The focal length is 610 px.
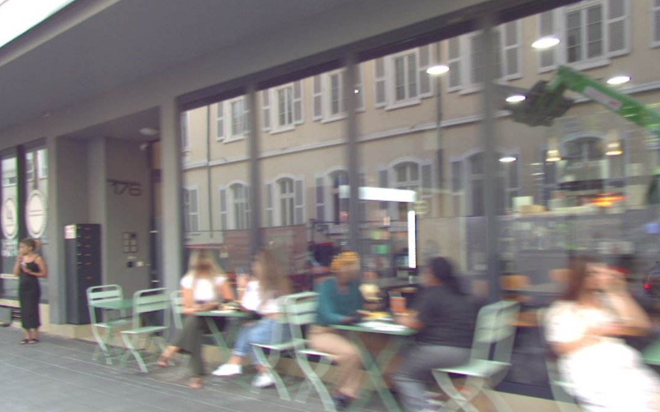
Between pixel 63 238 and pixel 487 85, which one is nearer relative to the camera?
pixel 487 85

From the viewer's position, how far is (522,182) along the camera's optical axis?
55.0ft

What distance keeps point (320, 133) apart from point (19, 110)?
469 cm

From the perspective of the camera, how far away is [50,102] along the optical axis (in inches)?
365

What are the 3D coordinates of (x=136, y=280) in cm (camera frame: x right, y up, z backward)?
(-317, -120, -1007)

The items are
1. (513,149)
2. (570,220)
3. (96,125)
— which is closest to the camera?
(96,125)

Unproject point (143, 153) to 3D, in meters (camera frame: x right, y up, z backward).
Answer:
(-3.09, 0.83, -10.31)

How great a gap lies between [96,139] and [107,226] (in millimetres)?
1380

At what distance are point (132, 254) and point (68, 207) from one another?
121 cm

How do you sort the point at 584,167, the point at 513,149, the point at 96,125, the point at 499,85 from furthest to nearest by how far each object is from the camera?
the point at 513,149, the point at 584,167, the point at 96,125, the point at 499,85

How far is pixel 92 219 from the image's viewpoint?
1002cm

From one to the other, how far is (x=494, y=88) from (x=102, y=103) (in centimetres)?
608

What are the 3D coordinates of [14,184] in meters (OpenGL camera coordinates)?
(-6.57, 0.43, -12.96)

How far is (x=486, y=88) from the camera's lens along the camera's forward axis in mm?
4569

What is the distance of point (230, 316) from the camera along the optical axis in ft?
18.9

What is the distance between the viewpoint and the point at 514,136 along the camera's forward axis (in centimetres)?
1697

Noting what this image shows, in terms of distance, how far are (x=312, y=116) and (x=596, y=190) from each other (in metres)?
4.75

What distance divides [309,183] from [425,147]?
2.56 metres

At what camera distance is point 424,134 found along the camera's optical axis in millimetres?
11306

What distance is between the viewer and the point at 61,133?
9587mm

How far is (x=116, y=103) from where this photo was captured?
8437mm

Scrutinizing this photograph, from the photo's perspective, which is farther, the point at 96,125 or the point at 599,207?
the point at 96,125

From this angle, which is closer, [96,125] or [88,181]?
[96,125]
